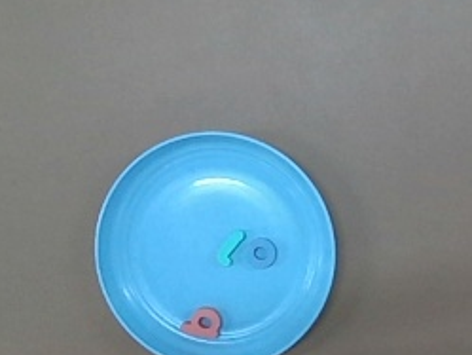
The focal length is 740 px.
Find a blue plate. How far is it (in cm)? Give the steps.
Location: (213, 234)
Endpoints: (95, 251), (334, 251)
Size in the image = 334 - 95 = 239 px
Physical size ≈ 19.6 cm
Distance = focal length · physical size / size in the image = 740 · 19.6 / 239 = 60.7 cm
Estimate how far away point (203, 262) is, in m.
0.616
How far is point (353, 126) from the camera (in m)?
0.604
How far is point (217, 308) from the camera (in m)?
0.618
